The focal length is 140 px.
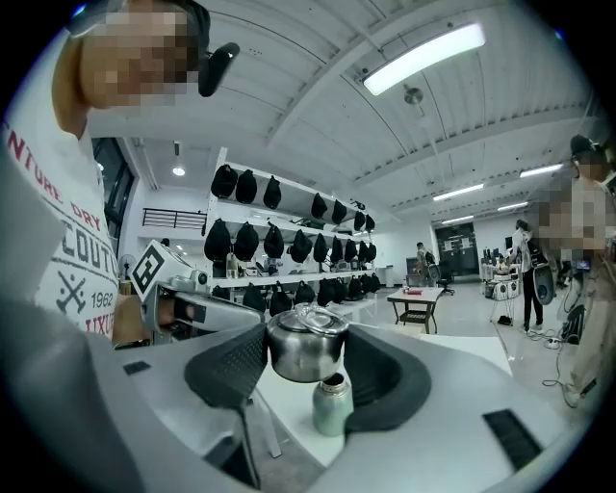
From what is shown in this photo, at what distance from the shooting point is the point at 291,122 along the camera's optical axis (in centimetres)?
130.9

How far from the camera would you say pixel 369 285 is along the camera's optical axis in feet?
5.537

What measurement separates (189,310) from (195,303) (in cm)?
1.3

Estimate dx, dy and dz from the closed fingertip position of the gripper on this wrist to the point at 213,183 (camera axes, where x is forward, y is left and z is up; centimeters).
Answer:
(68.5, 60.5, 50.0)

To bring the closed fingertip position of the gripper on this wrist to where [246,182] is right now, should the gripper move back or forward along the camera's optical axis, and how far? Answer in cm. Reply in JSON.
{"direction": "forward", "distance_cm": 79.8}

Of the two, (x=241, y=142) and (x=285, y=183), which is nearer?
(x=285, y=183)

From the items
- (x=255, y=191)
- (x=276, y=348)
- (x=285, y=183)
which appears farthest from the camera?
(x=285, y=183)

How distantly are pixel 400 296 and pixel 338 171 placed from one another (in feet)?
7.855

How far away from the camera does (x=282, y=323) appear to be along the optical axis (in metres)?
0.085

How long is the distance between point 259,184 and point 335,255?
0.968m

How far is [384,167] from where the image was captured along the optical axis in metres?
2.281

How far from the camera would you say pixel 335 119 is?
146.0 centimetres

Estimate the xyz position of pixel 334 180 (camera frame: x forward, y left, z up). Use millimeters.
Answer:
(2901, -568, 1542)

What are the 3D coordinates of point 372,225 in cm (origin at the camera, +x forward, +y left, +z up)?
(190.6, -90.5, 37.1)

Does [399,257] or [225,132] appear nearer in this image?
[225,132]

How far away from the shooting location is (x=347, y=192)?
2.962m

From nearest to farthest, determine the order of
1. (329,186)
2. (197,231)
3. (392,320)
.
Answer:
(392,320)
(329,186)
(197,231)

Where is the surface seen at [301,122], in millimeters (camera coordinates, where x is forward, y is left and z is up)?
(1502, 80, 1667)

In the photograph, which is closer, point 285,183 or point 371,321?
point 285,183

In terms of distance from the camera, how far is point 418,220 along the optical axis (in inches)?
166.15

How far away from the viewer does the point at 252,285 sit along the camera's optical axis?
0.880m

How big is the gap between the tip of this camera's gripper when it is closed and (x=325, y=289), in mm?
1163

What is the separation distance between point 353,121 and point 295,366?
233.4 cm

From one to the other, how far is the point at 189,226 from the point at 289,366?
688.0 centimetres

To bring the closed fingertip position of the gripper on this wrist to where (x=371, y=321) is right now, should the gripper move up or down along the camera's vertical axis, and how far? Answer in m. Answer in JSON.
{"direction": "down", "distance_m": 0.956}

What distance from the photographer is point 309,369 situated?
7.6 centimetres

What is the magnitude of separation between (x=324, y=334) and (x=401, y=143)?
2823 mm
